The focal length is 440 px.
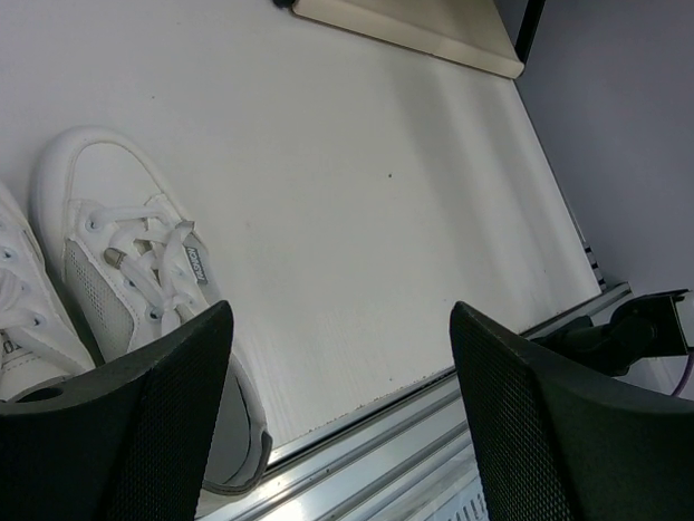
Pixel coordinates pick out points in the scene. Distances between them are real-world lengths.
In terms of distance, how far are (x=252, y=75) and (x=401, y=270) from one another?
0.756ft

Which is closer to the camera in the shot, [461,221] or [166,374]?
[166,374]

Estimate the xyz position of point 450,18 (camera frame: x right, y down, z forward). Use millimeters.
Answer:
(149, -349, 627)

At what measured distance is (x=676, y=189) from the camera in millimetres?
688

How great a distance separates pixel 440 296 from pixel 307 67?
0.273m

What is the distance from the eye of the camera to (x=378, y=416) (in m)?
0.361

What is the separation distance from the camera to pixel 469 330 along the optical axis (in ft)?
0.420

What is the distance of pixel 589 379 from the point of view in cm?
8.4

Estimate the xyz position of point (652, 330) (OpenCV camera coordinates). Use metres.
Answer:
(0.314, 0.072, 0.443)

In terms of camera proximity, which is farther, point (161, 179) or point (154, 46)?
point (154, 46)

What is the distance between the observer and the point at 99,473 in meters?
0.070

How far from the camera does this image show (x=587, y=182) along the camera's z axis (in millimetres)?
781

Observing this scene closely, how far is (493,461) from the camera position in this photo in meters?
0.108

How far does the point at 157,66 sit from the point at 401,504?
398mm

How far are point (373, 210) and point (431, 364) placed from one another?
15.9 centimetres

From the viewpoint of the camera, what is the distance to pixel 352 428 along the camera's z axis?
1.126 ft

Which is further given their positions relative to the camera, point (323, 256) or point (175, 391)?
point (323, 256)

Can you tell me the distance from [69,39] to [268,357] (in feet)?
0.885

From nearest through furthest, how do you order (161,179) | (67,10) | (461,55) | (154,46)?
1. (161,179)
2. (67,10)
3. (154,46)
4. (461,55)

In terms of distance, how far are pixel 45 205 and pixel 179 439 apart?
0.198 metres

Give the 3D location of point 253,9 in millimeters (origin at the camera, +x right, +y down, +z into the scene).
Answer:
(-92, -249, 433)

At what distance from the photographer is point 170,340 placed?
0.110m

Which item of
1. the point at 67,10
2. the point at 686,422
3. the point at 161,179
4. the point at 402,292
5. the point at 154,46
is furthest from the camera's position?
the point at 402,292
